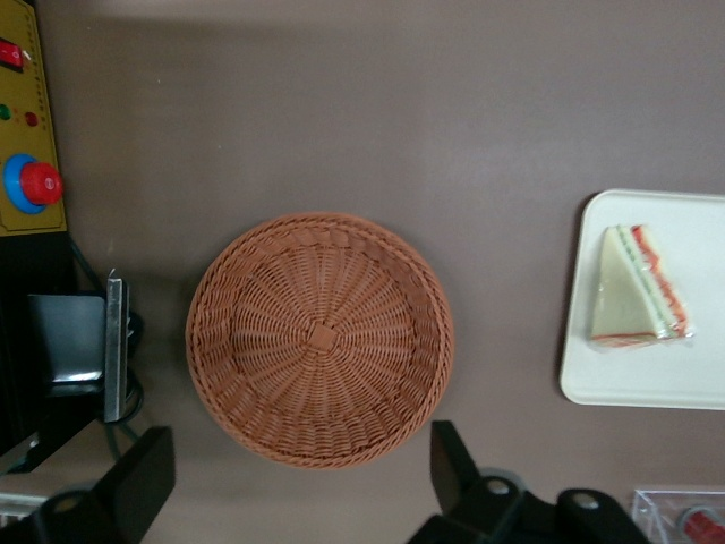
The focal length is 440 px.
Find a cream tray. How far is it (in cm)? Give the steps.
Pixel: (680, 380)
Endpoints: (641, 405), (650, 191)
Apparent span = sqrt((650 - 641)**2 + (405 - 191)**2) = 214 px
True span ~ 26.9 cm
Distance = focal length * true span / apparent span = 440 * 26.9 / 214 = 55.3 cm
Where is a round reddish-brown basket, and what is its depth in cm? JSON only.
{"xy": [320, 339], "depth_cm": 52.2}
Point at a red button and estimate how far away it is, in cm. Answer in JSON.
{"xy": [27, 170], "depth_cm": 43.3}
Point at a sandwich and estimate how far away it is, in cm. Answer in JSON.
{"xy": [639, 288], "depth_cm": 49.2}
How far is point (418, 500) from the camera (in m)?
0.573
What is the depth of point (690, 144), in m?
0.512
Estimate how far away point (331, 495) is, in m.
0.568
